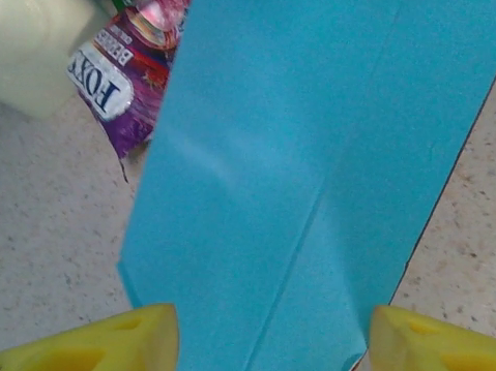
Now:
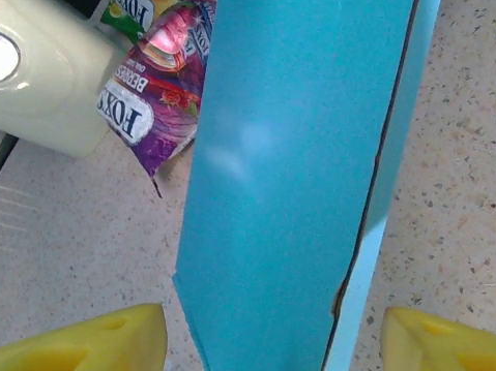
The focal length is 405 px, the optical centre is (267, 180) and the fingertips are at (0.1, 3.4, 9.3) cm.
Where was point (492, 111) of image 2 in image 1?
[485, 161]
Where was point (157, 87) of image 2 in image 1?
[142, 63]
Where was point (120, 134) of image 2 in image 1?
[91, 106]
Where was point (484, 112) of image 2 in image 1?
[477, 160]
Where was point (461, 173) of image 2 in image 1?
[447, 216]
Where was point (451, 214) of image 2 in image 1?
[432, 256]
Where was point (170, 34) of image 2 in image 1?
[164, 9]
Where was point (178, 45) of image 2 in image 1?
[171, 23]
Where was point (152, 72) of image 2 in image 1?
[138, 46]
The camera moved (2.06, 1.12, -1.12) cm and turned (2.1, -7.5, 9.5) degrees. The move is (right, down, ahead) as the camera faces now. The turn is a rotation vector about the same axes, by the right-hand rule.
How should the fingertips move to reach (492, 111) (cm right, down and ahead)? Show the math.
Same point in image 1: (485, 161)
Lens distortion: small
With the camera's turn undone = (485, 161) rotated by (-2.1, 7.5, -9.5) degrees = (552, 132)
Disparity in x = 552 - 492 = 60 px
Pixels from centre = 552 - 267 = 285 px
Depth = (focal length * move right - pixels from centre * move ahead) / disparity = (405 * 2.06 - 285 * (-1.12)) / 60 = (834.3 - (-319.2)) / 60 = 1153.5 / 60 = 19.2 cm
Right of the camera = (x - centre x) * depth / focal length = (492 - 267) * 19.2 / 405 = 10.7 cm
Down from the camera = (y - centre y) * depth / focal length = (111 - 180) * 19.2 / 405 = -3.3 cm
From the fingertips = (right, down, depth) - fingertips = (10.7, -3.3, 19.2) - (0.1, 3.4, 9.3) = (10.6, -6.7, 9.9) cm
Between the fingers? no
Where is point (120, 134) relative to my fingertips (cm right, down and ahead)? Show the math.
Same point in image 1: (91, 106)
Lens distortion: small
With the camera's turn undone = (91, 106) rotated by (-2.1, 7.5, -9.5) degrees = (143, 149)
Disparity in x = 143 - 120 = 23 px
Pixels from centre = 143 - 267 = -124 px
Depth = (focal length * move right - pixels from centre * move ahead) / disparity = (405 * 2.06 - (-124) * (-1.12)) / 23 = (834.3 - 138.88) / 23 = 695.42 / 23 = 30.2 cm
Right of the camera = (x - centre x) * depth / focal length = (120 - 267) * 30.2 / 405 = -11.0 cm
Down from the camera = (y - centre y) * depth / focal length = (134 - 180) * 30.2 / 405 = -3.4 cm
From the fingertips = (right, down, depth) - fingertips = (-11.0, -3.4, 30.2) - (0.1, 3.4, 9.3) = (-11.1, -6.8, 20.9) cm
Between the fingers? no
